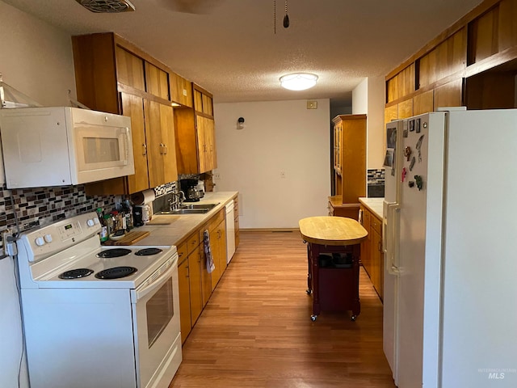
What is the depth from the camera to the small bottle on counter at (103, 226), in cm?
278.7
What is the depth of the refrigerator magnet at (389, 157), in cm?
238.1
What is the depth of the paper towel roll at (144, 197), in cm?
342.4
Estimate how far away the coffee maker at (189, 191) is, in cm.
489.5
